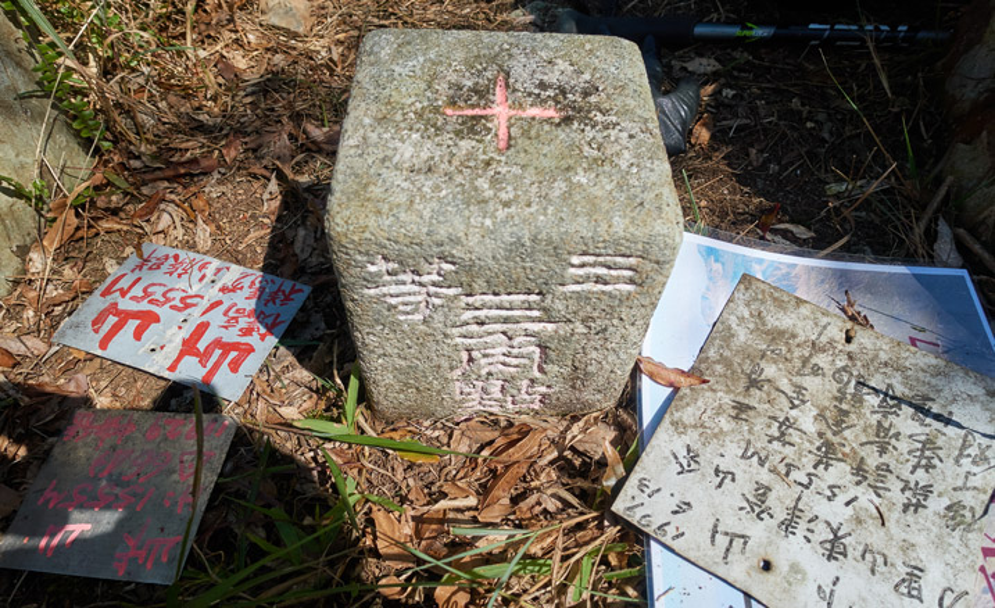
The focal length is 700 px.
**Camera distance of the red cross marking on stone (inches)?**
13.0 in

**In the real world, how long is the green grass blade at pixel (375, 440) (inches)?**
4.4 in

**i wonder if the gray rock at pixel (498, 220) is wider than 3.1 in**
Yes

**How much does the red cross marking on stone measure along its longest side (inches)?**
2.2 in

